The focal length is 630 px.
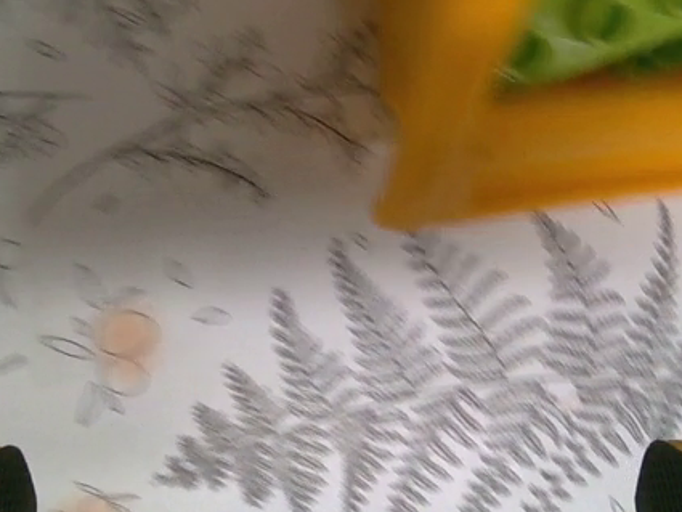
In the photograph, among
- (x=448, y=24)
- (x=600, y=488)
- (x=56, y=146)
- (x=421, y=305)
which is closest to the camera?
(x=448, y=24)

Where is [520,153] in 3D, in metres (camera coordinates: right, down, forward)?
(0.031, -0.018, 0.108)

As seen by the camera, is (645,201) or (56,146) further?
(645,201)

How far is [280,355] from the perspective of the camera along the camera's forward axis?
0.150 meters

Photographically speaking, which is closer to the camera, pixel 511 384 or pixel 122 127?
pixel 122 127

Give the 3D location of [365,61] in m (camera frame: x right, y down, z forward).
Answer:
(0.005, -0.045, 0.143)

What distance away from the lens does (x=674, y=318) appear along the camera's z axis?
174 mm

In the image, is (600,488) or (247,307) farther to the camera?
(600,488)

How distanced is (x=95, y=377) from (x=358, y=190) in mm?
74

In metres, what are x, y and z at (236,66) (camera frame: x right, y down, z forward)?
(-0.023, -0.042, 0.137)

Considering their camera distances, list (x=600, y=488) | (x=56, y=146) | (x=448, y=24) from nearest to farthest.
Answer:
(x=448, y=24), (x=56, y=146), (x=600, y=488)

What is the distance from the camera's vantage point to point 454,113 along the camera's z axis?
0.286 ft

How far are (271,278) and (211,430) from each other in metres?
0.040

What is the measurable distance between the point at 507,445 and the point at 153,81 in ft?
0.418

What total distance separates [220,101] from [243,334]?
0.054 meters

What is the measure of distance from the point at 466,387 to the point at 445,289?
2.7 centimetres

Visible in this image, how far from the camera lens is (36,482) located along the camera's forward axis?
142mm

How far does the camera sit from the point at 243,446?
0.152 m

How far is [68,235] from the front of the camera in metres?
0.134

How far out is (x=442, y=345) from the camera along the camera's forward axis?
0.523 ft

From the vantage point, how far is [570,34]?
10.9cm

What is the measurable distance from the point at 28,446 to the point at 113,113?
0.078 metres

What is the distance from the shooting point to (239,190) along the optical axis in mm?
141
